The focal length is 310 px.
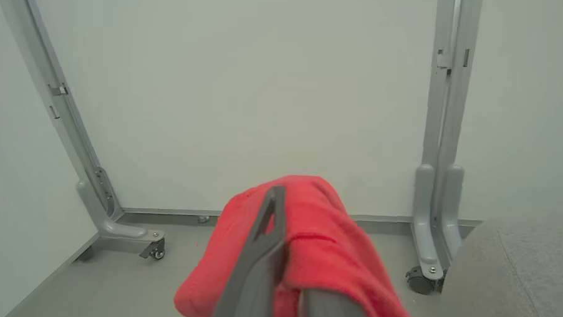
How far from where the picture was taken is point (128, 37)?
759 millimetres

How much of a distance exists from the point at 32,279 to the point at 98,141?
410mm

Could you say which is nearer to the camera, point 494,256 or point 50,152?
point 494,256

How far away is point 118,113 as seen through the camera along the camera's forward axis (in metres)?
0.86

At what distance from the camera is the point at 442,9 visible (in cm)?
61.2

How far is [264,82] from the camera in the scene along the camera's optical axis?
0.74 m

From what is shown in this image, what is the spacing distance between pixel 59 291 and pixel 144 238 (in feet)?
0.88

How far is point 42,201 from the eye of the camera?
0.73m

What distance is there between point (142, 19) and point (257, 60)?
29.5 centimetres

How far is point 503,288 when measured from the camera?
1.069ft

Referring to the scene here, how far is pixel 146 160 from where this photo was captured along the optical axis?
914 mm

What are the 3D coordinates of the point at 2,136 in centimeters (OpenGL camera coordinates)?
(-61.9, 4.8, -65.2)

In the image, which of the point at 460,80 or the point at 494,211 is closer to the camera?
the point at 460,80

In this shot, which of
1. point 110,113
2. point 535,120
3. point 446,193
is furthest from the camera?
point 110,113

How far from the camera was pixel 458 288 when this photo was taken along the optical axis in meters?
0.41

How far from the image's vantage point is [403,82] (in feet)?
2.24

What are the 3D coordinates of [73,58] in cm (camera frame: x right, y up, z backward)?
(-56.3, 26.9, -81.5)

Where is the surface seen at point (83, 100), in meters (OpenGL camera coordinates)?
(-0.568, 0.167, -0.864)

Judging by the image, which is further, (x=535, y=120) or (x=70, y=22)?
(x=70, y=22)

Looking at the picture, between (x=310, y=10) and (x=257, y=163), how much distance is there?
0.40 meters

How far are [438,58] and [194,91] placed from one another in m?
0.57

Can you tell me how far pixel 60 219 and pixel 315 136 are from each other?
70.6 centimetres

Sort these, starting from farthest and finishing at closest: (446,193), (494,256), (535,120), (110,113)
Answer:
(110,113) > (446,193) > (535,120) > (494,256)
